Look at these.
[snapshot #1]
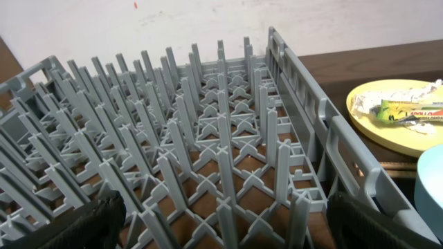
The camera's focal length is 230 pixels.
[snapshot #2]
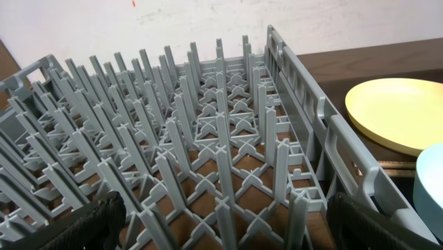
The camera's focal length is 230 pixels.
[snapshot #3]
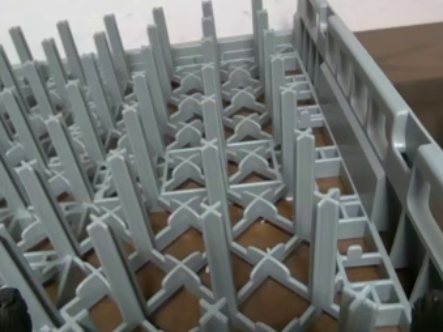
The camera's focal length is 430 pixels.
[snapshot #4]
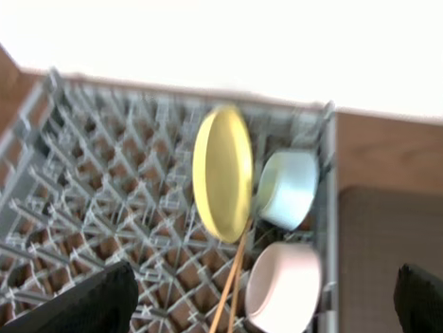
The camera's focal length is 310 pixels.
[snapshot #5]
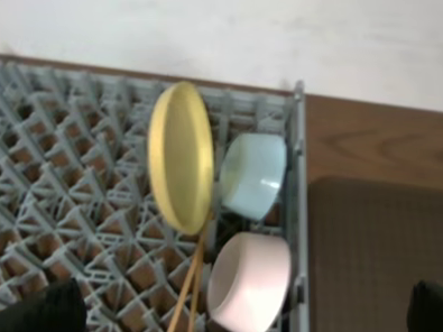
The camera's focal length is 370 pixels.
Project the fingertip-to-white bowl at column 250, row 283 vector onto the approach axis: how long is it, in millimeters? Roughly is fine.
206 millimetres.
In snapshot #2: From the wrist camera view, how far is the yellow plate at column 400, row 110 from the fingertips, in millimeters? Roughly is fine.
375 millimetres.
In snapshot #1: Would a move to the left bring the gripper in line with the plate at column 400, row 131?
No.
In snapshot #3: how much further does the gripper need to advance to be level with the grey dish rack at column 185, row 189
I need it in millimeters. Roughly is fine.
211 millimetres.
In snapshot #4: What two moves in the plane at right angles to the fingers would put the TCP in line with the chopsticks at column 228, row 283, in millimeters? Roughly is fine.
48 millimetres left, 263 millimetres down.
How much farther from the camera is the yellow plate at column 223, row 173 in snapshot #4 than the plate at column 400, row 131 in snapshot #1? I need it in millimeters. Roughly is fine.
124 millimetres.
